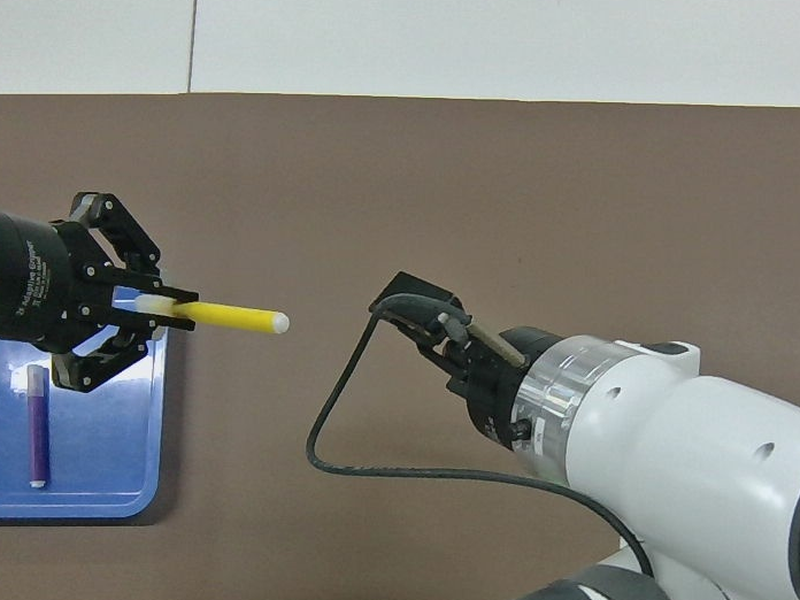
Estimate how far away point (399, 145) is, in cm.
92.7
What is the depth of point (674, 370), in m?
0.407
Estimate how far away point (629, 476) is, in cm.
36.6
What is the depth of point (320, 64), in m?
0.935
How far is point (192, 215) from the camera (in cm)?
89.9
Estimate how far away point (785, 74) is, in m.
0.942
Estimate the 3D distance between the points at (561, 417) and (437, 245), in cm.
55.7
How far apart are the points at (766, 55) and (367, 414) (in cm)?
63.7
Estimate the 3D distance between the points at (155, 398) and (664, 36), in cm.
72.3
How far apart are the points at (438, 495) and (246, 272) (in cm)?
33.6
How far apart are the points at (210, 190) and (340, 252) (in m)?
0.170
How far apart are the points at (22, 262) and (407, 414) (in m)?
0.473
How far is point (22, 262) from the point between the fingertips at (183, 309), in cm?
16.6
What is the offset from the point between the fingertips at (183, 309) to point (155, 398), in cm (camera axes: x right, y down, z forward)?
-13.2, 6.6, 24.0
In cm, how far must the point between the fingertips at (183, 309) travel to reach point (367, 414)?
29.9
